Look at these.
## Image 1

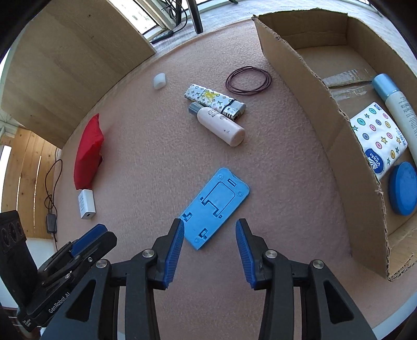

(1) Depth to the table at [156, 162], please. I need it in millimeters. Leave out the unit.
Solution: 189
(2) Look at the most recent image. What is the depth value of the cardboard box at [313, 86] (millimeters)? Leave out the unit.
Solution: 81
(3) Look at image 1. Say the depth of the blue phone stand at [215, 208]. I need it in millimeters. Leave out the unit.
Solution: 141
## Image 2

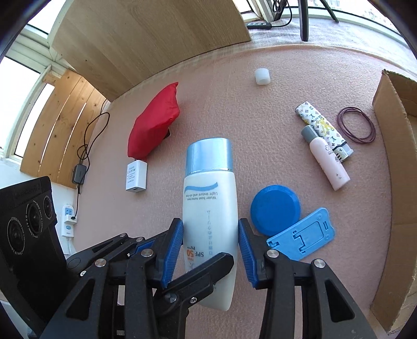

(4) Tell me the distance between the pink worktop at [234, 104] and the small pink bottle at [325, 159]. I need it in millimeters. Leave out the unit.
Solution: 142
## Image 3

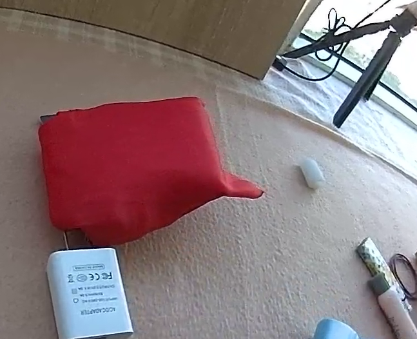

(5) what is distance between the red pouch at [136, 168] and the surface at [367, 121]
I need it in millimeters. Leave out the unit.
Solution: 460
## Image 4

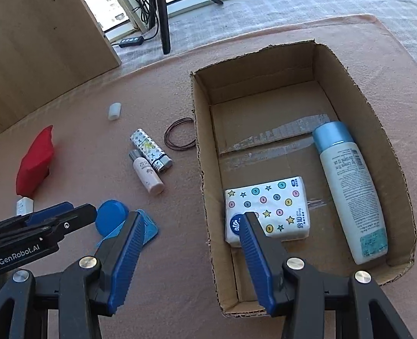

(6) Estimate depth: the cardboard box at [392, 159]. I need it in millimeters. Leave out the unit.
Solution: 159
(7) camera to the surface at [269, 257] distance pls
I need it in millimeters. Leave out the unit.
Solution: 80
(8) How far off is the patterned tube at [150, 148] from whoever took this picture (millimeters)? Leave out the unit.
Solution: 301
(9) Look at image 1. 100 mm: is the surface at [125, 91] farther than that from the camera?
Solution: yes
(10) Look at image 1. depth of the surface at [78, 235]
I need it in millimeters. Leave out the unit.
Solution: 262
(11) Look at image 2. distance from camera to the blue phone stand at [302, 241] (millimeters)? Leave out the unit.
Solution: 121
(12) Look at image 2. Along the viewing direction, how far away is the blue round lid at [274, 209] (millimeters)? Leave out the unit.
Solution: 140
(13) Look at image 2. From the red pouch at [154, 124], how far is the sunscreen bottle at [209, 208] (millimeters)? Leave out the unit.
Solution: 157
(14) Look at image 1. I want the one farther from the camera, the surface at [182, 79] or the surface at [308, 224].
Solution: surface at [182, 79]
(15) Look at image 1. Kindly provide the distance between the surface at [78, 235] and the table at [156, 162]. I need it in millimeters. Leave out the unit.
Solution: 286
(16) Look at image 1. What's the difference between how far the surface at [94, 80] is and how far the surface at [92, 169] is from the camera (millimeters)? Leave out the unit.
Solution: 43
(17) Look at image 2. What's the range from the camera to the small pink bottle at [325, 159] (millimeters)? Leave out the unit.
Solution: 120
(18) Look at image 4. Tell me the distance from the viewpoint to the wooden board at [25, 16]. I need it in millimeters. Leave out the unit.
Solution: 298
